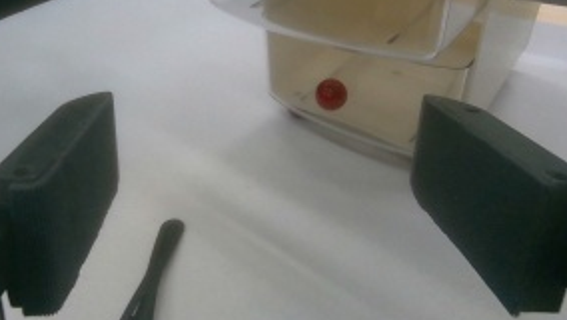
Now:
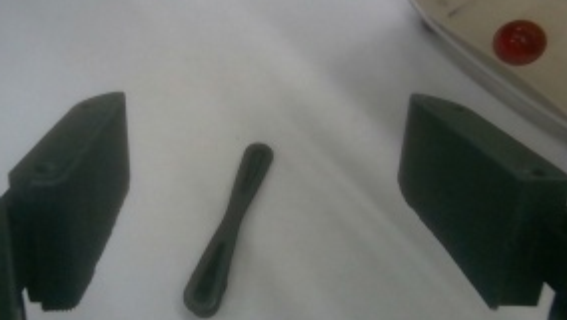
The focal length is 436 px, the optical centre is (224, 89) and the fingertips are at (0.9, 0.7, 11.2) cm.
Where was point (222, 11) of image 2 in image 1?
[136, 133]
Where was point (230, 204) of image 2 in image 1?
[149, 268]
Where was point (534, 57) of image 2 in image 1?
[341, 101]
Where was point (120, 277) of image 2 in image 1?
out of view
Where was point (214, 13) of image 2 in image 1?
[130, 135]
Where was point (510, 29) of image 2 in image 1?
[321, 86]
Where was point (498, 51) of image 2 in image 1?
[319, 102]
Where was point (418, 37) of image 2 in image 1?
[289, 123]
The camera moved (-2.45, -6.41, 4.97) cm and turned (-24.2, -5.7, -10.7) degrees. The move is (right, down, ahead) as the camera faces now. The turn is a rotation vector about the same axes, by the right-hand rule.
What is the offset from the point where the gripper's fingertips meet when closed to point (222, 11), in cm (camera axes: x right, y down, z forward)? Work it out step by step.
Match in image 1: (136, 133)
Lens distortion: small
With the camera's turn undone = (136, 133) rotated by (24.2, 5.7, 10.7) degrees = (188, -69)
Parallax in y = -69 − 11 = -80 px
Pixels from centre = -69 − 89 = -158 px
Depth = (focal length × move down − pixels from centre × move ahead) ÷ parallax = (436 × (-6.41) − (-158) × 4.97) ÷ (-80) = (-2794.76 − (-785.26)) ÷ (-80) = -2009.5 ÷ (-80) = 25.1 cm
Right of the camera = (x − centre x) × depth ÷ focal length = (222 − 224) × 25.1 ÷ 436 = -0.1 cm
Down from the camera = (y − centre y) × depth ÷ focal length = (11 − 89) × 25.1 ÷ 436 = -4.5 cm
From the fingertips = (right, down, depth) − fingertips = (-0.1, -4.5, 25.1) − (0.9, 0.7, 11.2) = (-1.0, -5.2, 13.9) cm
Is that point where the fingertips would close? no
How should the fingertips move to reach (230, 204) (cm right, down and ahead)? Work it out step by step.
Match in image 1: (149, 268)
Lens distortion: small
With the camera's turn undone = (149, 268) rotated by (24.2, 5.7, 10.7) degrees = (184, 63)
Parallax in y = 63 − 204 = -141 px
Pixels from centre = 63 − 89 = -26 px
Depth = (focal length × move down − pixels from centre × move ahead) ÷ parallax = (436 × (-6.41) − (-26) × 4.97) ÷ (-141) = (-2794.76 − (-129.22)) ÷ (-141) = -2665.54 ÷ (-141) = 18.9 cm
Right of the camera = (x − centre x) × depth ÷ focal length = (230 − 224) × 18.9 ÷ 436 = 0.3 cm
Down from the camera = (y − centre y) × depth ÷ focal length = (204 − 89) × 18.9 ÷ 436 = 5.0 cm
From the fingertips = (right, down, depth) − fingertips = (0.3, 5.0, 18.9) − (0.9, 0.7, 11.2) = (-0.6, 4.3, 7.7) cm
Is that point where the fingertips would close? no
